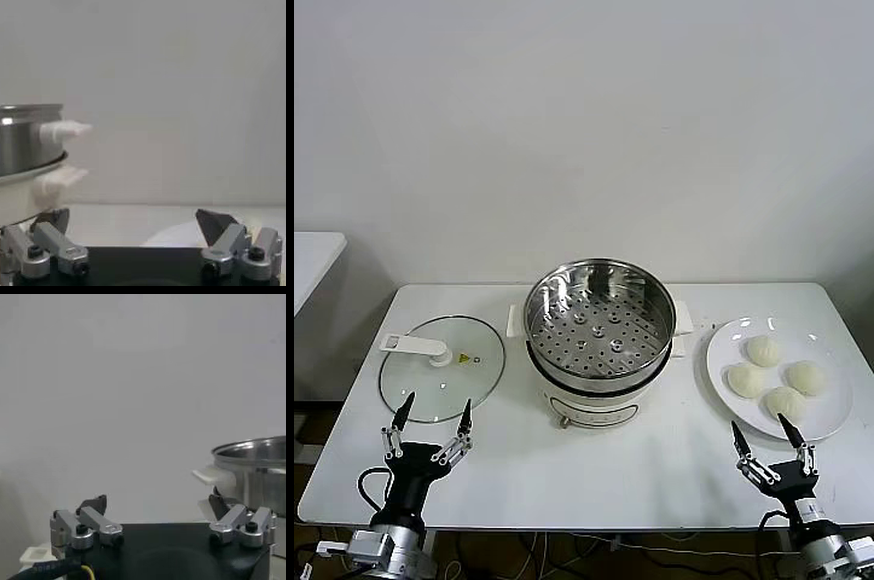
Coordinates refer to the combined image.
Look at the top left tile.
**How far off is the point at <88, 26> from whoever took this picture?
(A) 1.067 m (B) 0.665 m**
B

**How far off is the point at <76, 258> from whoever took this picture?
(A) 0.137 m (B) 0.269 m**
A

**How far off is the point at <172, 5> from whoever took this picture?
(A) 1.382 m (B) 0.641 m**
B

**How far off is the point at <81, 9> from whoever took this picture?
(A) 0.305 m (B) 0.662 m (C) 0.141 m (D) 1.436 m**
B

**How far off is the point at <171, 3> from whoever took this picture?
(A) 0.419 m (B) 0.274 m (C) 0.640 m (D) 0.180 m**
C

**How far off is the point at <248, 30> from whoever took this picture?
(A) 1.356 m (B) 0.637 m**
B

